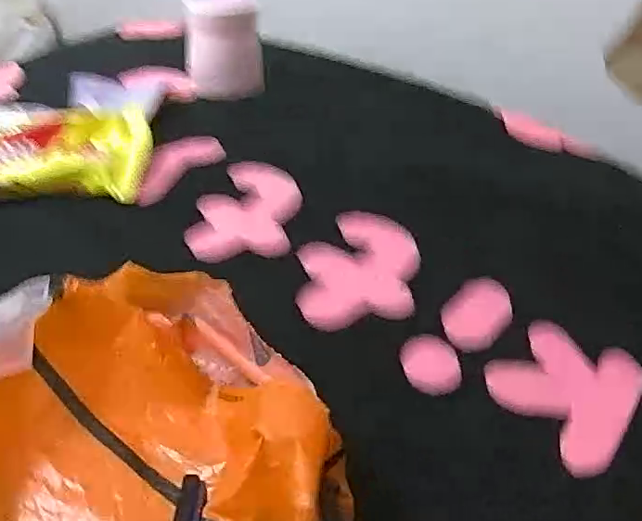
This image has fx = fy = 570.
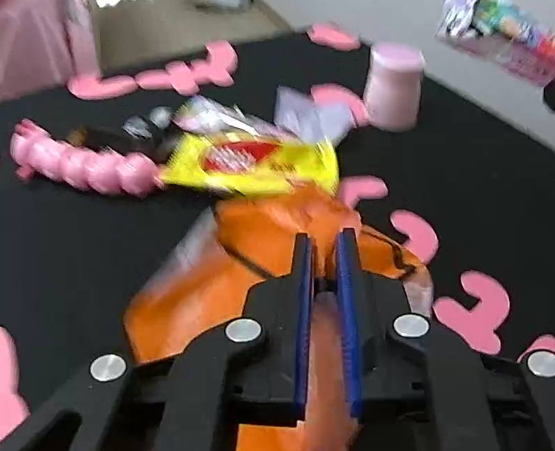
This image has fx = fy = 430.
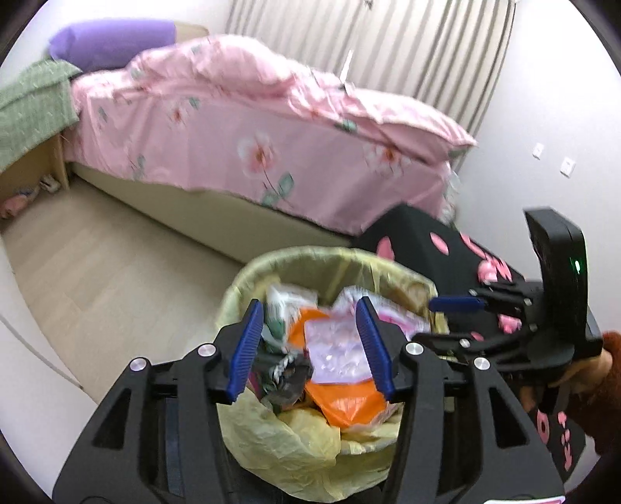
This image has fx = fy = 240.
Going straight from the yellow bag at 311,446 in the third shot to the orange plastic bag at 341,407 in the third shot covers 5.7 cm.
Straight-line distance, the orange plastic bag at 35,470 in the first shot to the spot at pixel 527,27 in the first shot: 67.8 cm.
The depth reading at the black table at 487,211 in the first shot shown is 28.2 cm.
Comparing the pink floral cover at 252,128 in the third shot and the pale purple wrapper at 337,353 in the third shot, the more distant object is the pink floral cover.
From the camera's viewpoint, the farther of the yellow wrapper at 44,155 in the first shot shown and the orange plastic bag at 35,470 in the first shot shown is the yellow wrapper.
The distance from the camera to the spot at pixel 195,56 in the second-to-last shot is 48.7 cm.
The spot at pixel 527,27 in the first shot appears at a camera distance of 61.1 cm.
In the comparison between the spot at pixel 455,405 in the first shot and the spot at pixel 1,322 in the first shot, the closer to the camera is the spot at pixel 1,322 in the first shot.
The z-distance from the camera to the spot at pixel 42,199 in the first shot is 27.0 cm.
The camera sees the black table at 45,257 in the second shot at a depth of 26.7 cm.
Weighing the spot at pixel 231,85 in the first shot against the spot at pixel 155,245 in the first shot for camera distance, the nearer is the spot at pixel 155,245 in the first shot.
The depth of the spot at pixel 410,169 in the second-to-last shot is 34.5 cm.
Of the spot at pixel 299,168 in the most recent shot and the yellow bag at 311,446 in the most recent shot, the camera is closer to the yellow bag at 311,446 in the most recent shot.
